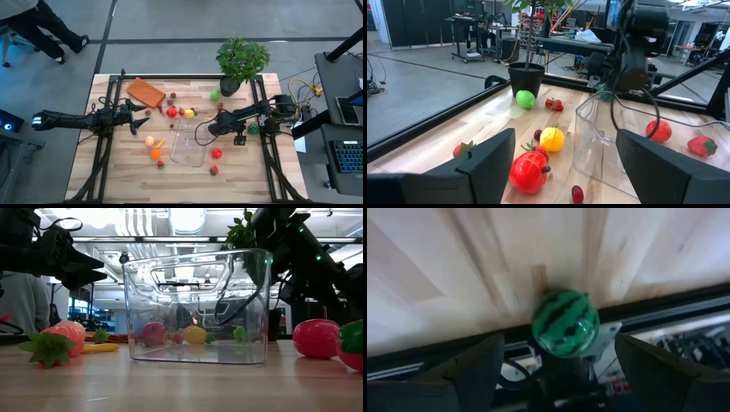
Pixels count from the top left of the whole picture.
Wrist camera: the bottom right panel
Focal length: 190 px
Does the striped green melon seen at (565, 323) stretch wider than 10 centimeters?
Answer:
No.
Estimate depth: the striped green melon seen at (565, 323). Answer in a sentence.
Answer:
Along the camera's viewing axis, the striped green melon seen at (565, 323) is 144 millimeters out.
